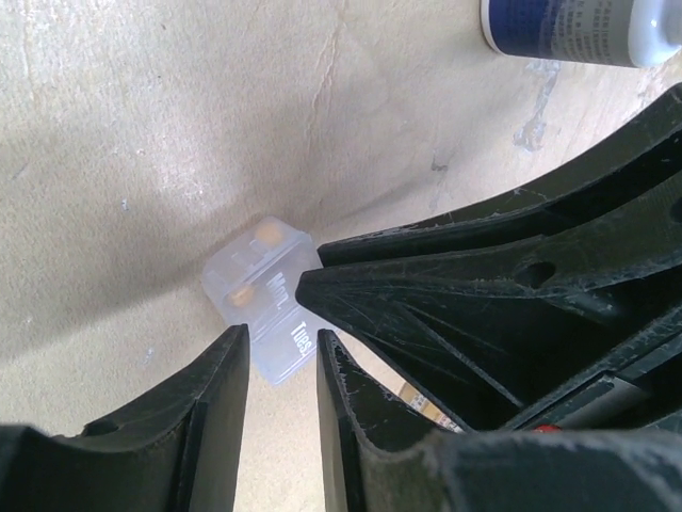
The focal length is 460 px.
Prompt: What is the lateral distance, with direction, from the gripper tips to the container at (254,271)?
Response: 1.1 centimeters to the left

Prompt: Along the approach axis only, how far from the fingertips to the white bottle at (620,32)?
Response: About 8.2 centimeters

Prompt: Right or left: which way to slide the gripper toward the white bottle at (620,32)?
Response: Right

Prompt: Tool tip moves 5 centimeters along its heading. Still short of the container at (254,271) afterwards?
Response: No

